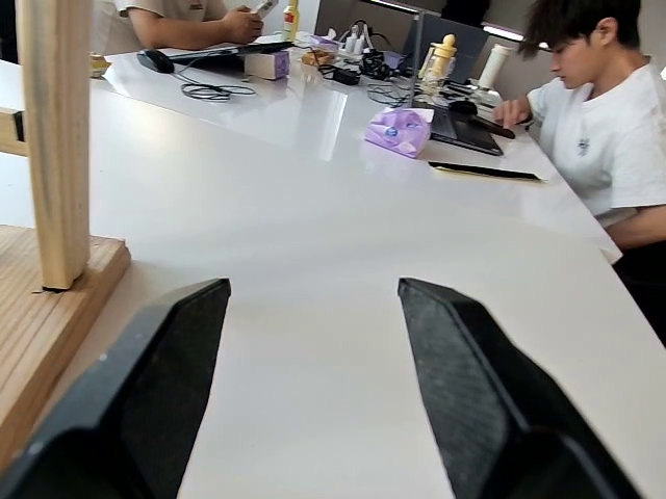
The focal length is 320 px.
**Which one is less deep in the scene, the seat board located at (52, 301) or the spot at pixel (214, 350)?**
The spot at pixel (214, 350)

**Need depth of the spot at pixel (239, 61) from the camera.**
About 80.9 cm

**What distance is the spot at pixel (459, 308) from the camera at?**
About 7.0 cm

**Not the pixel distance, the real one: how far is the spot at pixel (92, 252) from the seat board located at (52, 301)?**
About 5.1 cm

